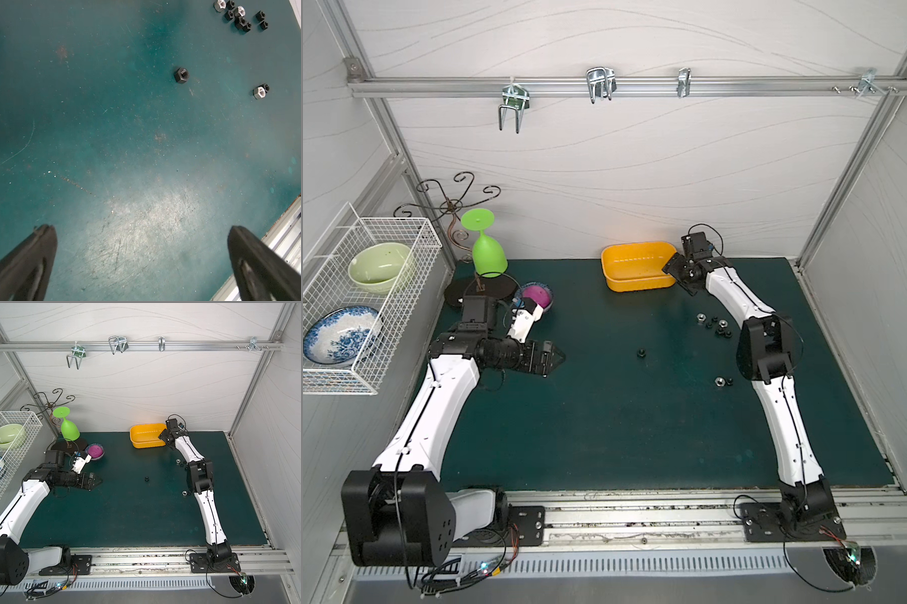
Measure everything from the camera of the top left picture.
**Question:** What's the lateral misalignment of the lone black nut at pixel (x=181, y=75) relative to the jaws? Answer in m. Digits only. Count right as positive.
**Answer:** +0.070

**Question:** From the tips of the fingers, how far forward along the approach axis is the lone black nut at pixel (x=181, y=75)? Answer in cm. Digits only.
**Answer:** 27.4

